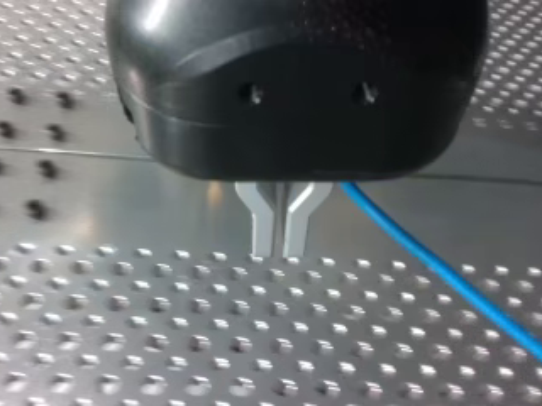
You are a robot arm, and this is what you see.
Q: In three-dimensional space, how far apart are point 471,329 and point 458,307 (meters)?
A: About 0.013 meters
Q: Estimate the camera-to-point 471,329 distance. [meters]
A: About 0.271 meters
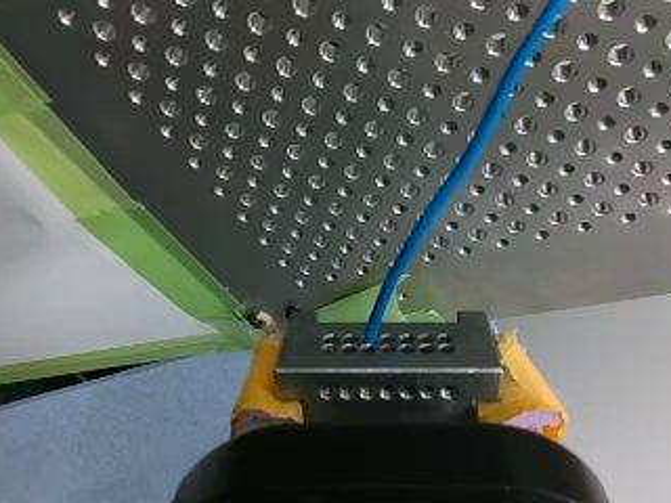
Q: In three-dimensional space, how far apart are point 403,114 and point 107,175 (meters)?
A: About 0.155 meters
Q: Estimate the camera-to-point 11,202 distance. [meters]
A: About 0.358 meters
